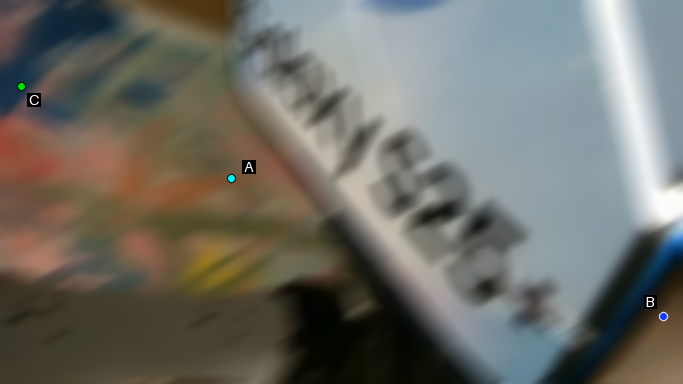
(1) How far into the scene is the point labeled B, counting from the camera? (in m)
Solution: It's about 0.282 m away.
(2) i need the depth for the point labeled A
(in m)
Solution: Looks like 1.050 m.
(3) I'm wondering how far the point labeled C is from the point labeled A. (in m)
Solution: ~0.397 m
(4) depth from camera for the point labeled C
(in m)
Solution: Somewhere near 0.822 m.
